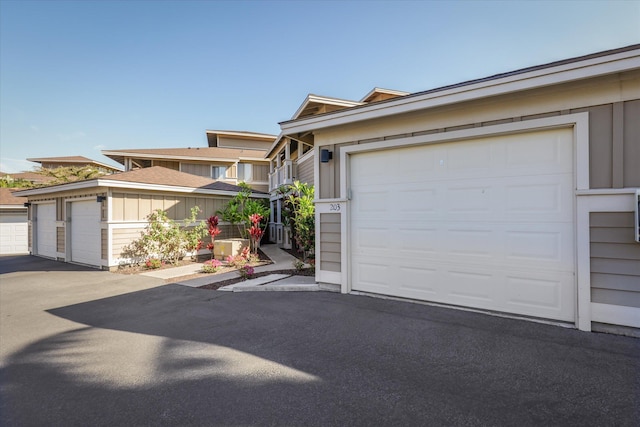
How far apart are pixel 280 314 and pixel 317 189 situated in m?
2.44

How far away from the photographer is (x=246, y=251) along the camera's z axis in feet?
32.7

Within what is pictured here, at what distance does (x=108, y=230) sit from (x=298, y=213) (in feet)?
19.8

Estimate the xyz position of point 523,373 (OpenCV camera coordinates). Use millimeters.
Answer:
(1866, 1467, 2664)

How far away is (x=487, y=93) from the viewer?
394 centimetres

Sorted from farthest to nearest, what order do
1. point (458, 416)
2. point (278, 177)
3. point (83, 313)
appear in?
point (278, 177) → point (83, 313) → point (458, 416)

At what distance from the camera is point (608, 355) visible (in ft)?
9.71

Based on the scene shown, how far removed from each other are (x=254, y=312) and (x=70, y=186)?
9.44 metres

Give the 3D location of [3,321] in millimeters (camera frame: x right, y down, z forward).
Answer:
(-4969, 1696, 4562)

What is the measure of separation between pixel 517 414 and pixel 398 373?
0.93 meters

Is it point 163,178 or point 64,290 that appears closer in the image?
point 64,290

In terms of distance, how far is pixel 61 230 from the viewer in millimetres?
11172

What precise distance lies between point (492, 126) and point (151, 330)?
5.54 meters

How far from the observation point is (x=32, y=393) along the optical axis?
253 centimetres

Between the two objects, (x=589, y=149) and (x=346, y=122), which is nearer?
(x=589, y=149)

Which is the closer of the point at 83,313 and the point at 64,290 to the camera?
the point at 83,313

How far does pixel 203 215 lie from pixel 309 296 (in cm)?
772

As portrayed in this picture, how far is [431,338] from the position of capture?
3494 mm

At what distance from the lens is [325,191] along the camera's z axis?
5.64 metres

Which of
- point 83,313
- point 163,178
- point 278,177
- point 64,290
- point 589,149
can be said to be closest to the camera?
point 589,149

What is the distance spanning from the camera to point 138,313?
4.79 m

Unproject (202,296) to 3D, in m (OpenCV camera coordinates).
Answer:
(-2.33, 1.65, 5.77)

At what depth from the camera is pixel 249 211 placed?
1178cm
